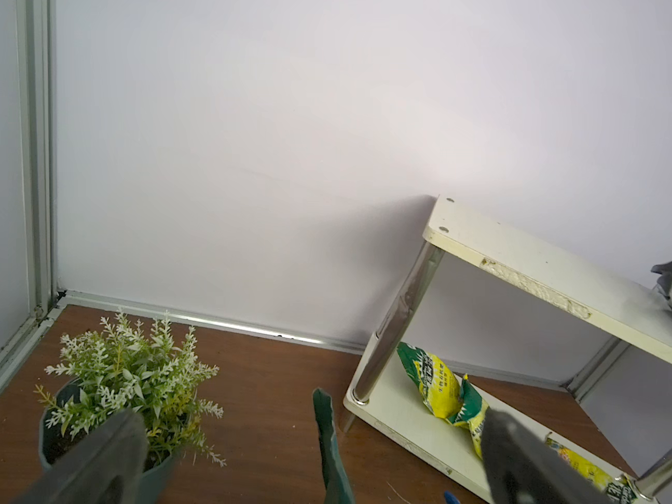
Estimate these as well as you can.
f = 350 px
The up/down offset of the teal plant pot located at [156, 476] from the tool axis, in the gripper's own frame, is 10 inches down.
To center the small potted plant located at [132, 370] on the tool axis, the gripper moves 7 inches left and 7 inches down.
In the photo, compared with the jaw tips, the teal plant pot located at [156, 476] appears lower.
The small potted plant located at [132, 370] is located 12 inches from the end effector's fingertips.
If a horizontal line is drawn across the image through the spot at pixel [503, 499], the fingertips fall above it.
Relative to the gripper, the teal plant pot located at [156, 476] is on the left.
